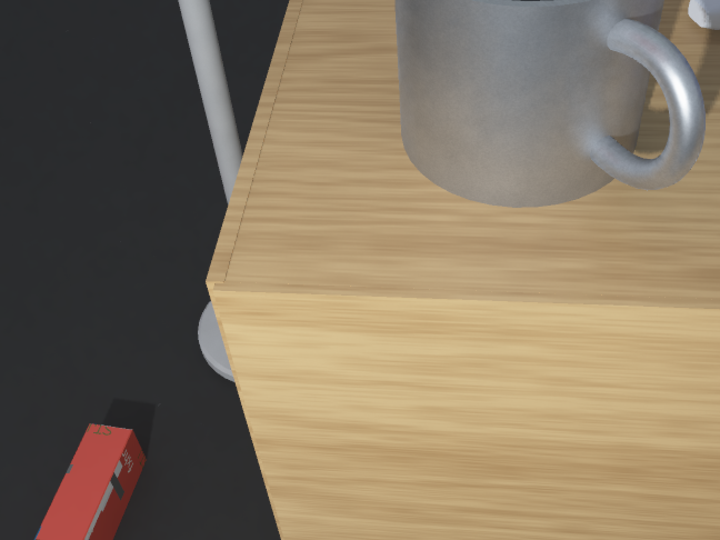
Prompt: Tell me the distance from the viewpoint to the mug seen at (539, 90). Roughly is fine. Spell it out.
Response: twenty-eight centimetres

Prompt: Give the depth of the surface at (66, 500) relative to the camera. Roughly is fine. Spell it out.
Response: sixty-five centimetres

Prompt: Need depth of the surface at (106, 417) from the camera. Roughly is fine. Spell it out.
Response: seventy-five centimetres

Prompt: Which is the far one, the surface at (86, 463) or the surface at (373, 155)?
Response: the surface at (86, 463)

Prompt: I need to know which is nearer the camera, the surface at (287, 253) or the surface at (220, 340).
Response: the surface at (287, 253)

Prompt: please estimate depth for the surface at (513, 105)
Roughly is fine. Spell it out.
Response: twenty-nine centimetres

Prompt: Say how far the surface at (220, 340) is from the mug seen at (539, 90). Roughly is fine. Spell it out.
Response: fifty-three centimetres

